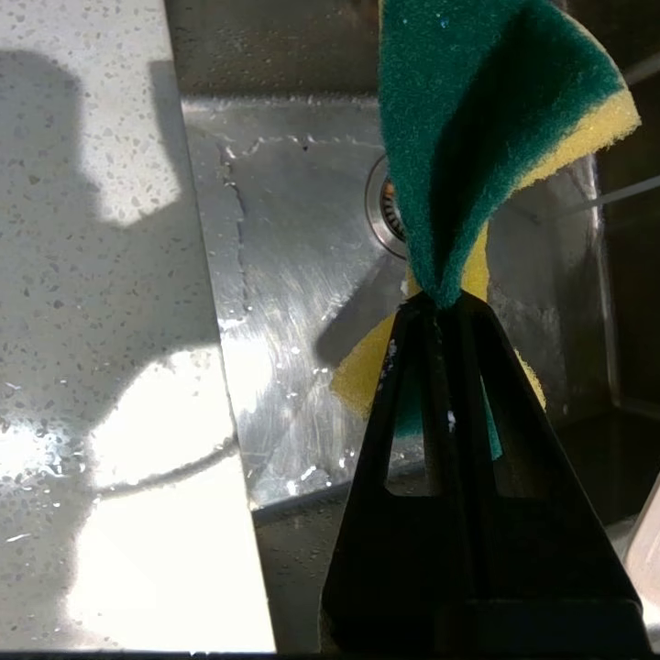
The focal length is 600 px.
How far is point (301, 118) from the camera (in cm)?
56.4
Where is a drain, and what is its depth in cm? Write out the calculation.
Position in the image: (384, 218)
Opposite edges: (372, 169), (393, 253)
Size in the image = √((393 - 372)² + (253 - 169)²) = 87 px
Real size ≈ 8.6 cm
Depth = focal length · real size / size in the image = 600 · 8.6 / 87 = 59.3 cm
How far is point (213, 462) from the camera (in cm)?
31.8
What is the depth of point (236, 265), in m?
0.54
